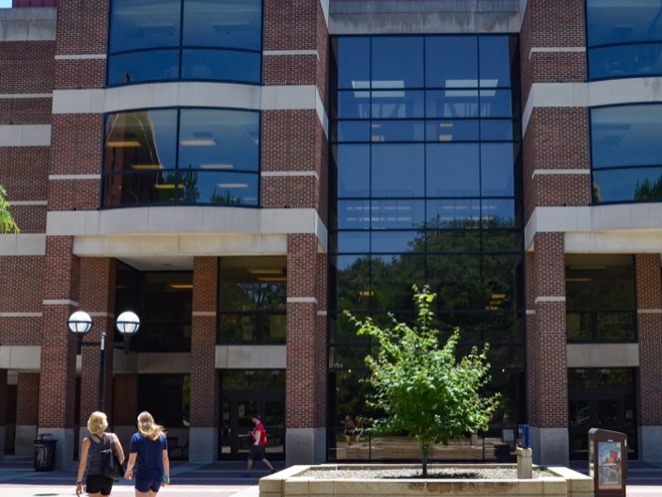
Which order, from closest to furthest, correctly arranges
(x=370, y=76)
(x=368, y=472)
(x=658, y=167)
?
1. (x=368, y=472)
2. (x=658, y=167)
3. (x=370, y=76)

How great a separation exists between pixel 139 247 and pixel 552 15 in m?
13.8

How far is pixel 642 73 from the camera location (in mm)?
26231

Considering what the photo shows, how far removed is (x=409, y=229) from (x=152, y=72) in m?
9.19

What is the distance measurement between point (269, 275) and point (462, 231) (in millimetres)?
6306

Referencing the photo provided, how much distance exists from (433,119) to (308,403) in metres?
10.4

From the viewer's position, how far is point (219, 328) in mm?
29882

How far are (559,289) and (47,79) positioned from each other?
18314 mm

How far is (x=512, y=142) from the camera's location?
99.4ft

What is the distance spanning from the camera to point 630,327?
93.6 ft

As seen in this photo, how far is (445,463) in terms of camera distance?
26790 mm

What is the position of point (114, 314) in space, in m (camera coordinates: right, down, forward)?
(-6.83, 2.10, 30.34)

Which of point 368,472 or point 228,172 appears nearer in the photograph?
point 368,472

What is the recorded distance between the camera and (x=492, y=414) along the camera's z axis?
28671 millimetres

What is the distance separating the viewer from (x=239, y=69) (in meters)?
27.7

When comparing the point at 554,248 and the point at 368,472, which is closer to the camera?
the point at 368,472

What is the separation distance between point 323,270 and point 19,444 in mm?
12898

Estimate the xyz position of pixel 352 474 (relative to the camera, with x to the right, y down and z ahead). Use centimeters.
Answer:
(46, 482, 1997)

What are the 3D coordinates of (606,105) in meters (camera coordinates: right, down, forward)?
(7.87, -4.07, 26.29)

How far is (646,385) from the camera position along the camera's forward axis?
91.0ft

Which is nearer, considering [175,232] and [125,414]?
[175,232]

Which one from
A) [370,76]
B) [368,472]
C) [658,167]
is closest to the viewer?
[368,472]

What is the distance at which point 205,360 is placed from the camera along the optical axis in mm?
29498
